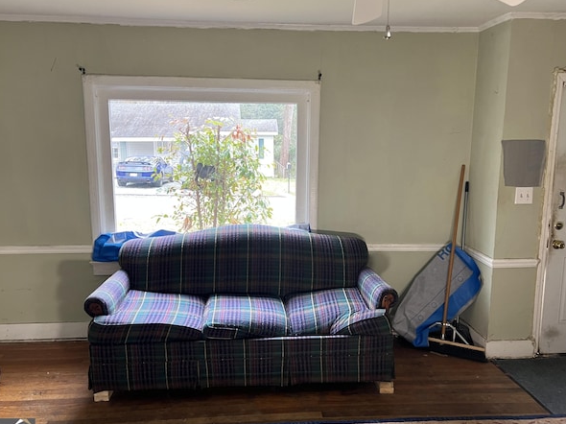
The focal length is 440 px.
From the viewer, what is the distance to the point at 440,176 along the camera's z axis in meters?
3.36

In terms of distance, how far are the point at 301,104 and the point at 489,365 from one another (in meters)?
2.26

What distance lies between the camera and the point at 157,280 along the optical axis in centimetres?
296

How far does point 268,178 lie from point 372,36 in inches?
50.7

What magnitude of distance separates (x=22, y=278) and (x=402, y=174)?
294 cm

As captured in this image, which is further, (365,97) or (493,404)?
(365,97)

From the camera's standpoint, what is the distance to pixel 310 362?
254cm

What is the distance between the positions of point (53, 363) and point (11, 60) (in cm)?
209

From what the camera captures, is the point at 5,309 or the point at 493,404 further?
the point at 5,309

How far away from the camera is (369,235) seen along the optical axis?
3.41m

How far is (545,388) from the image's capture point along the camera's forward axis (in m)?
2.70

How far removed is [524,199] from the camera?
9.75 ft

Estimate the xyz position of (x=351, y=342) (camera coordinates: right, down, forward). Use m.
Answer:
(0.40, 0.76, 2.55)

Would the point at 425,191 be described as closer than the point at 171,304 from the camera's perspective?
No

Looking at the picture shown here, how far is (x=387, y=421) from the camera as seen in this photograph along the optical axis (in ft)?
7.67

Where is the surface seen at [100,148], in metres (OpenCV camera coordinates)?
(-1.34, -0.47, 3.18)

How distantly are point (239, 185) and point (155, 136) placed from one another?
28.3 inches

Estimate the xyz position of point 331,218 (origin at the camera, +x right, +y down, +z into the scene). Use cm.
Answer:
(37, 5, 338)

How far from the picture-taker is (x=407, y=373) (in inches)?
113

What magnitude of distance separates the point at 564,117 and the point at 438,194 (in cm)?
94

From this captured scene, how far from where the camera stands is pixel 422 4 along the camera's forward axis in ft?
8.78
